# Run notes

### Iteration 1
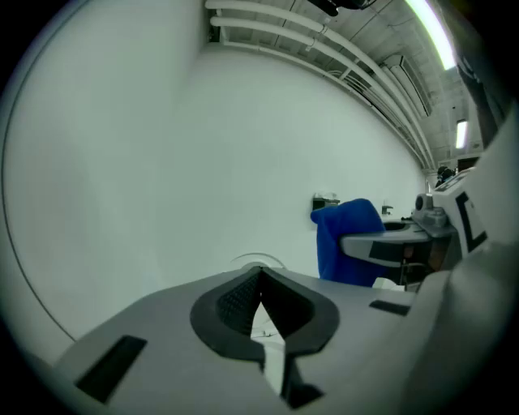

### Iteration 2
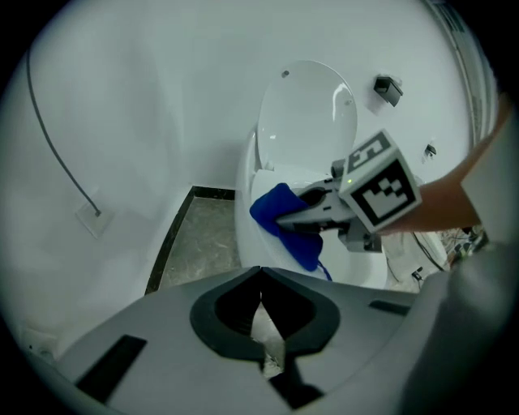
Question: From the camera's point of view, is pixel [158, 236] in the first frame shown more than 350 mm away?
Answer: yes

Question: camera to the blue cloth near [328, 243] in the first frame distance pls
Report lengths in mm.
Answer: around 132 mm

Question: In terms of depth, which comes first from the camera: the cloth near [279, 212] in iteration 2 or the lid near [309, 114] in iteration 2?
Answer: the cloth

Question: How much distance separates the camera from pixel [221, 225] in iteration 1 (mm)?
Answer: around 699 mm

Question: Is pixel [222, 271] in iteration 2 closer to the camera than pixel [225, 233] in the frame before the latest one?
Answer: yes

